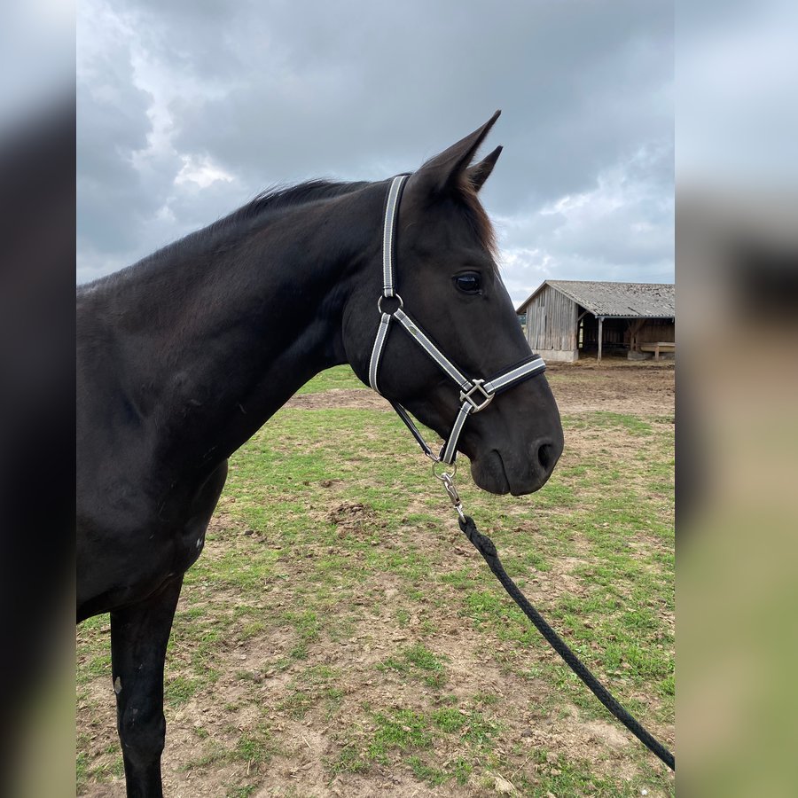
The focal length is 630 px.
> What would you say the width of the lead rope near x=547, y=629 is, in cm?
1.8 centimetres
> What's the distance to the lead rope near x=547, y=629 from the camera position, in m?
1.069 metres
